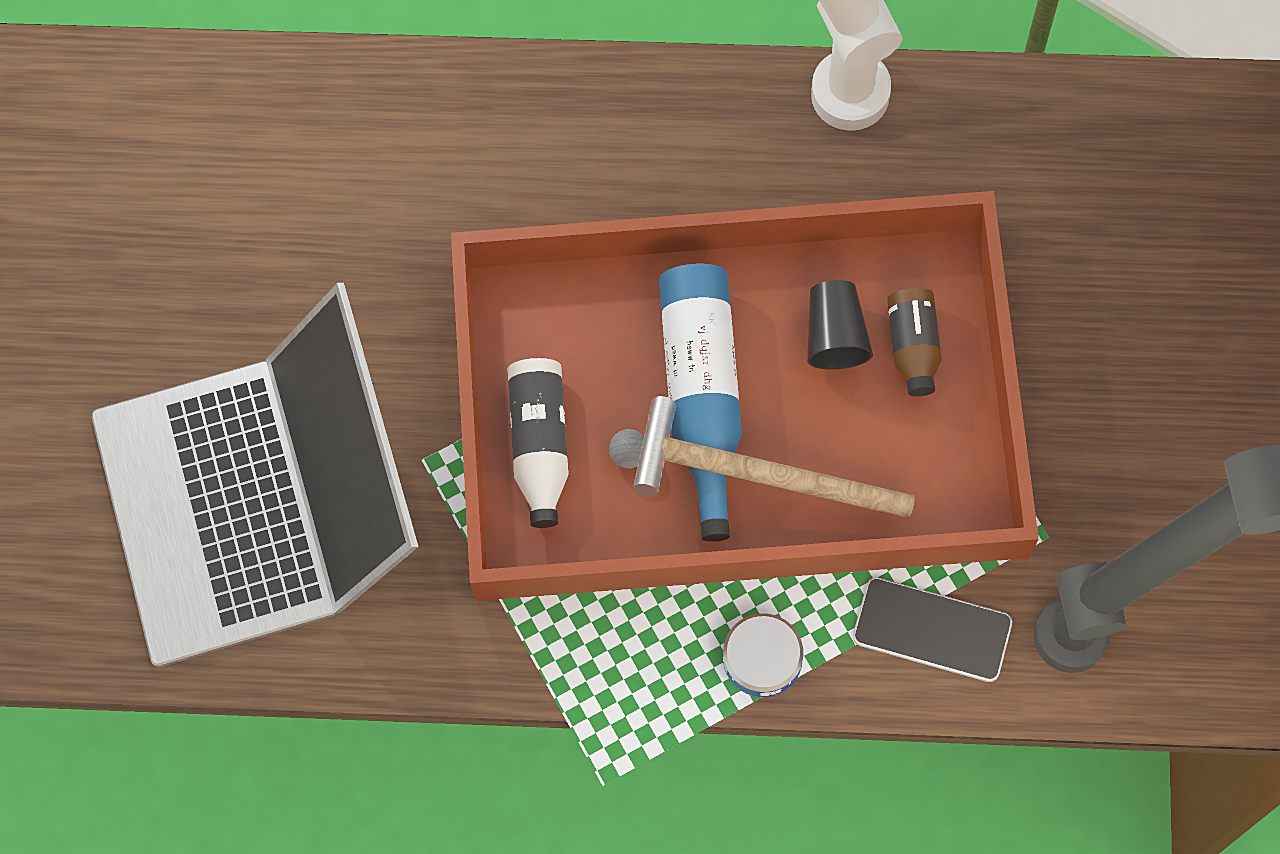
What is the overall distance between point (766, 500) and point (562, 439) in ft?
0.762

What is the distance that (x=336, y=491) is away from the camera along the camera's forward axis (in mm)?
2694

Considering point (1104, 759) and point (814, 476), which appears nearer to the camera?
point (814, 476)

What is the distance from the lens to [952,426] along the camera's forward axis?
2.773 meters

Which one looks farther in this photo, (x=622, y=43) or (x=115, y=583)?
(x=622, y=43)

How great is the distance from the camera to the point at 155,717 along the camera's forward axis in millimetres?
3549

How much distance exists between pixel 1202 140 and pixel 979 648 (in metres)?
0.656

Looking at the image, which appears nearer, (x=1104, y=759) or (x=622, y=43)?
(x=622, y=43)

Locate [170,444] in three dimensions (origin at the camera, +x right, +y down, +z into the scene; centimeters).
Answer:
(-51.7, 1.9, 277.8)

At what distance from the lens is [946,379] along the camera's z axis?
2791mm

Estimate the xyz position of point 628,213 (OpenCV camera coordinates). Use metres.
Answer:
(-0.013, -0.242, 2.866)

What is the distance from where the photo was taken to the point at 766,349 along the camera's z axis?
280.7 centimetres

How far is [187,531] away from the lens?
9.010 feet

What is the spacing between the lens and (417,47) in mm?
2939

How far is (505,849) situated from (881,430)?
3.336 ft

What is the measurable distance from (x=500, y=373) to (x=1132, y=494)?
2.316 feet

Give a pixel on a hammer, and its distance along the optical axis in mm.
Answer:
[749,468], 2686 mm

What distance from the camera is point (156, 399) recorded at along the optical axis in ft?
9.171
